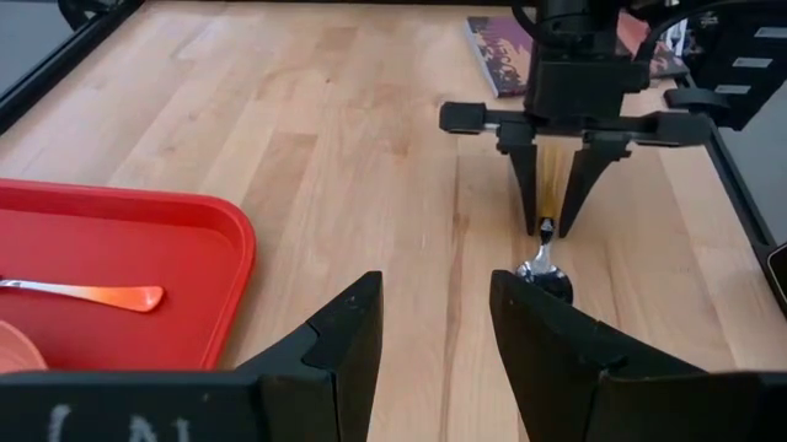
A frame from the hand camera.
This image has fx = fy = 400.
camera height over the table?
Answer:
27.6 centimeters
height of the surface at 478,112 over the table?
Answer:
7.9 centimeters
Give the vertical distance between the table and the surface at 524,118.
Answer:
7.8 centimeters
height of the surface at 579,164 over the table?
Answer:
6.0 centimeters
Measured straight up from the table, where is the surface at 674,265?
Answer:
0.0 centimeters
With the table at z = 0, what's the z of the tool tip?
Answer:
17.6 centimeters
